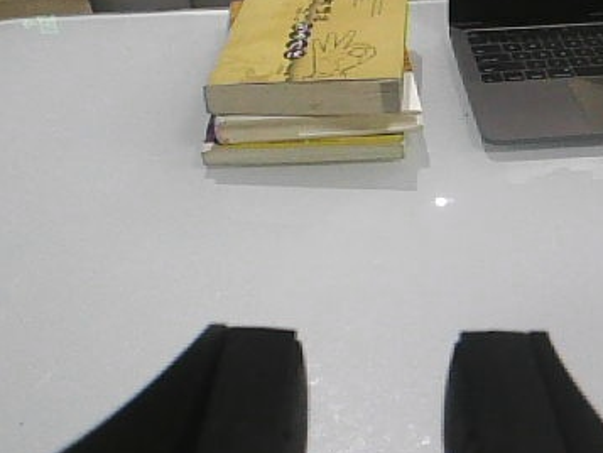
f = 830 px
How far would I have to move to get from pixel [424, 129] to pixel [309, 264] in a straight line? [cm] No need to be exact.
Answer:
18 cm.
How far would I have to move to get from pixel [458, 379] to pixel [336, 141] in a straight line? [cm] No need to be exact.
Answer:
52 cm.
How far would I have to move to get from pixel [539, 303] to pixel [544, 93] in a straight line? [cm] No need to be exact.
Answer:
24 cm.
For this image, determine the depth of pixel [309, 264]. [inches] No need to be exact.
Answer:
21 in.
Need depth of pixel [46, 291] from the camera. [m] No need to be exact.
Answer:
0.54 m.
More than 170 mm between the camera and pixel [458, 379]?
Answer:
No.
